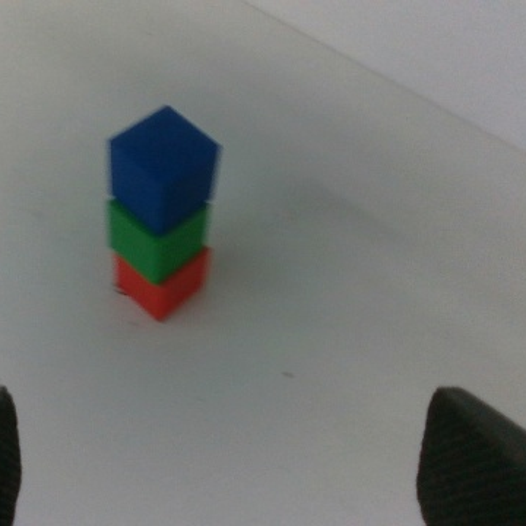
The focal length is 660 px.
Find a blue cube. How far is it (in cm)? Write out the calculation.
Pixel: (164, 154)
Endpoints: (124, 132), (203, 205)
Size in pixels = sqrt((203 - 124)^2 + (205 - 132)^2) = 108 px
True size: about 6.8 cm
Depth = focal length * true size / size in pixels = 660 * 6.8 / 108 = 41.6 cm
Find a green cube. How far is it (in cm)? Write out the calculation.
Pixel: (155, 254)
Endpoints: (109, 240), (201, 245)
Size in pixels = sqrt((201 - 109)^2 + (245 - 240)^2) = 92 px
True size: about 6.5 cm
Depth = focal length * true size / size in pixels = 660 * 6.5 / 92 = 46.6 cm
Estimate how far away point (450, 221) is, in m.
0.575
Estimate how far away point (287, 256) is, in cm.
54.1
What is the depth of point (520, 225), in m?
0.578
